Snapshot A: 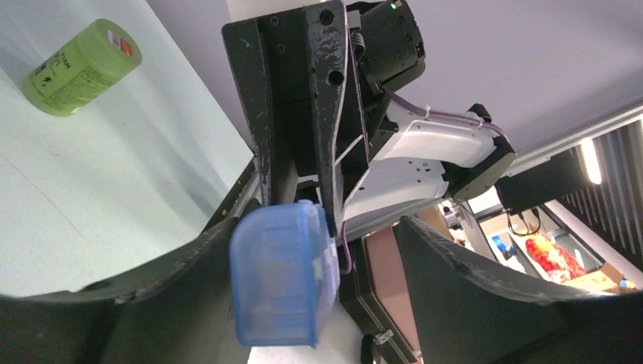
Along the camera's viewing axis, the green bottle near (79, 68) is 30 cm out.
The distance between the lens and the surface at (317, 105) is 17 cm.
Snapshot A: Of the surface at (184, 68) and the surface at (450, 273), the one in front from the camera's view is the surface at (450, 273).
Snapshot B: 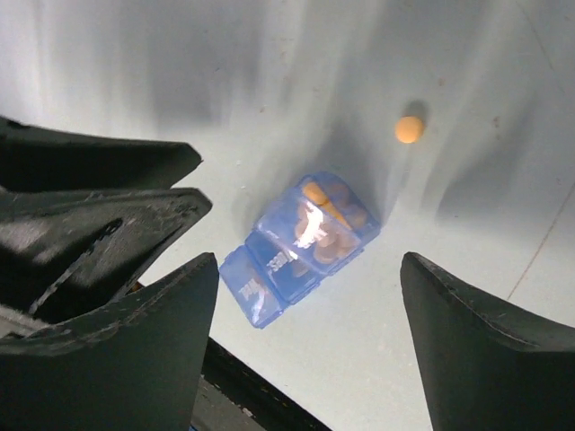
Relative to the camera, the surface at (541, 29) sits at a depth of 12 cm.
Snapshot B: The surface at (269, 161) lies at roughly 20 cm from the camera.
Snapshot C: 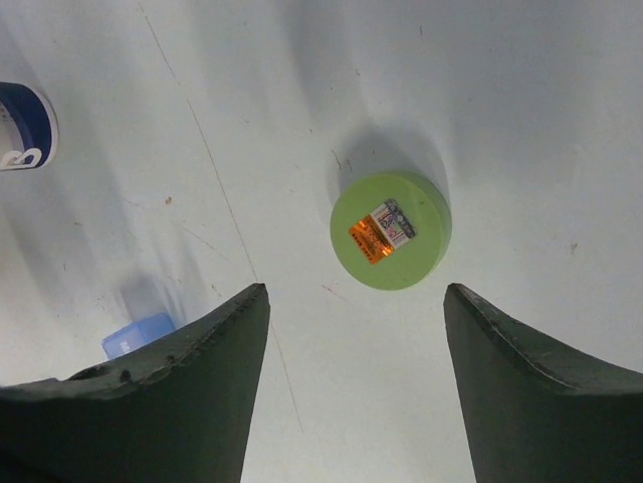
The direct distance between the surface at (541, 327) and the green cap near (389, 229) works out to 8 cm.
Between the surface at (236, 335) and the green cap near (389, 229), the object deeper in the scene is the green cap near (389, 229).
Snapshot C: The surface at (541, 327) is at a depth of 17 cm.
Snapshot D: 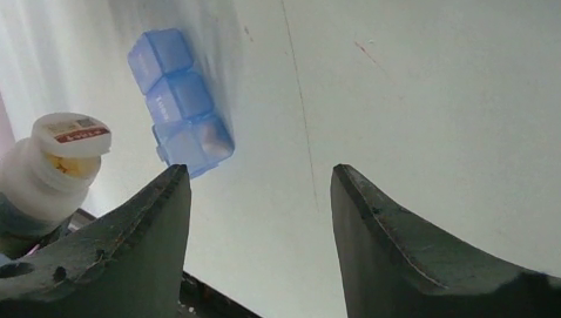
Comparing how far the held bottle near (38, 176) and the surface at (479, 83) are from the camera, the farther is the held bottle near (38, 176).
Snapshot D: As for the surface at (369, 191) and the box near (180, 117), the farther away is the box near (180, 117).
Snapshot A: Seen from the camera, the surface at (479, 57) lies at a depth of 68 cm.
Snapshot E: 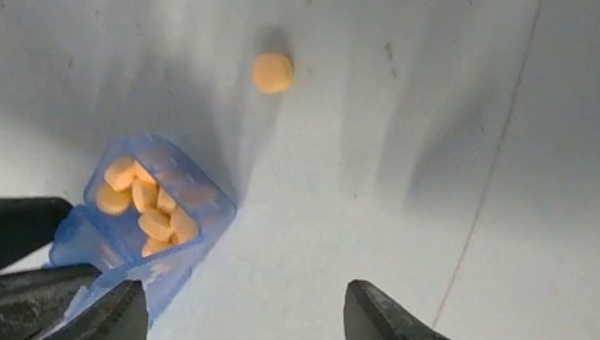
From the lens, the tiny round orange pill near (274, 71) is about 16 cm away.
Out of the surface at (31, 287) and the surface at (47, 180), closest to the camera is the surface at (31, 287).
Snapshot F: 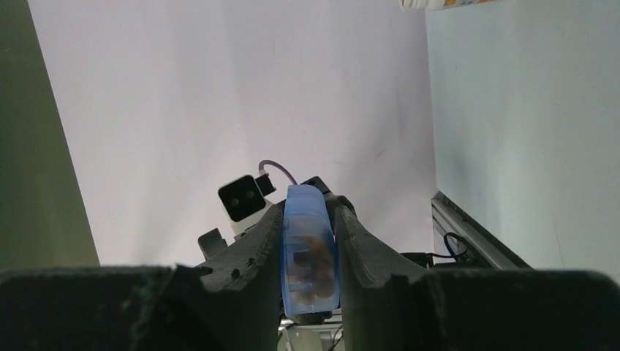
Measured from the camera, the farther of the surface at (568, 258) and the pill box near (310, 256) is the surface at (568, 258).
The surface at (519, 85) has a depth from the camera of 32 cm.
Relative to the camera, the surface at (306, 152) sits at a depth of 77 cm.
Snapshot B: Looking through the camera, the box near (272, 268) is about 18 cm away.
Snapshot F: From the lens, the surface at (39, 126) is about 104 cm away.
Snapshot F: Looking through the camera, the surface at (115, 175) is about 84 cm away.
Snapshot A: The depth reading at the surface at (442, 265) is 10 cm.
